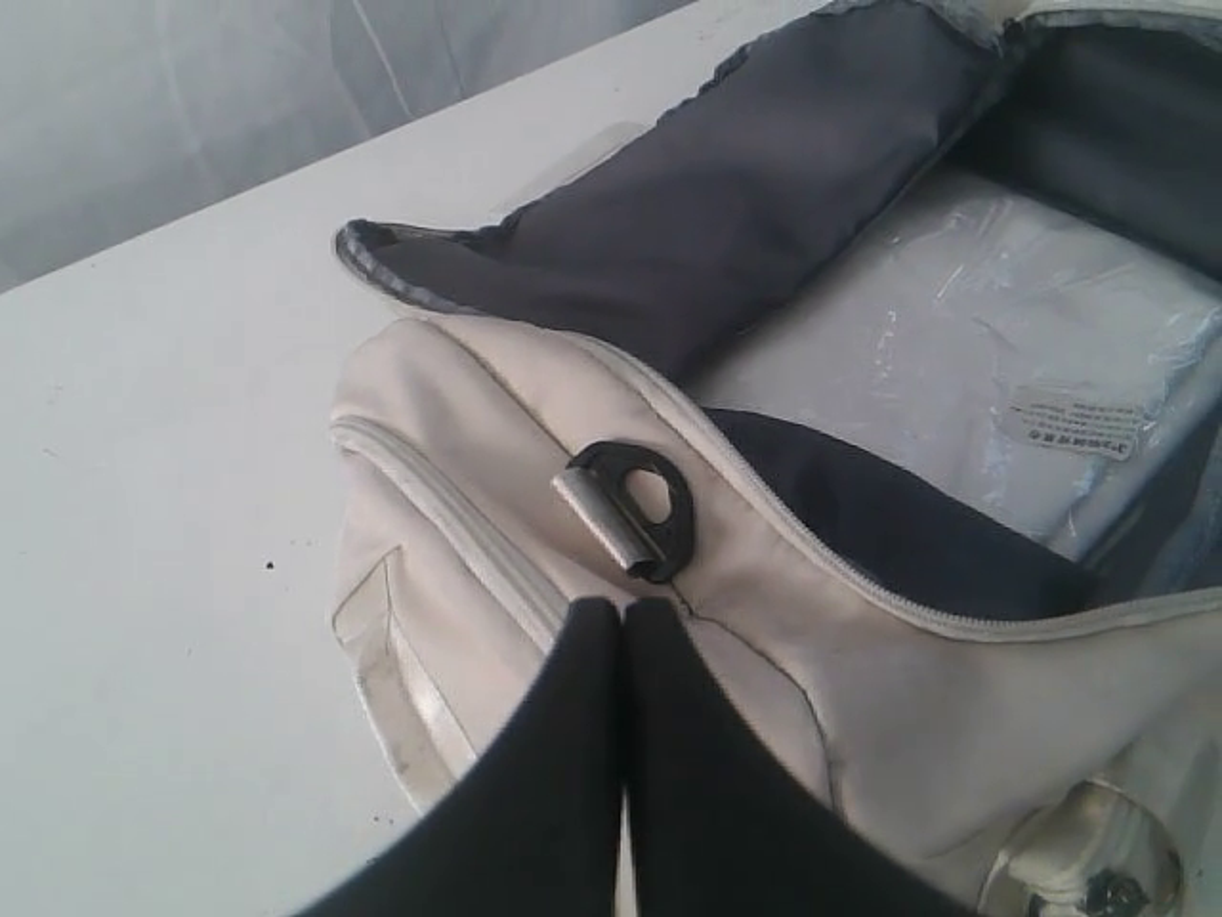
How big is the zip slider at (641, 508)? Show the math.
True span ≈ 4.5 cm
Edges: (590, 447), (687, 563)
Span in pixels = √((687 − 590)² + (563 − 447)²) = 151 px
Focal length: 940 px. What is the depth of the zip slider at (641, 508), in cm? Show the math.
Depth = focal length × true span ÷ span in pixels = 940 × 4.5 ÷ 151 = 28.0 cm
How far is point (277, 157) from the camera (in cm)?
73.5
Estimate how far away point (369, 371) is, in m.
0.315
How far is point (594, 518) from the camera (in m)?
0.267
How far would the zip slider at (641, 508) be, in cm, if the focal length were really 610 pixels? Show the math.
Depth = focal length × true span ÷ span in pixels = 610 × 4.5 ÷ 151 = 18.2 cm
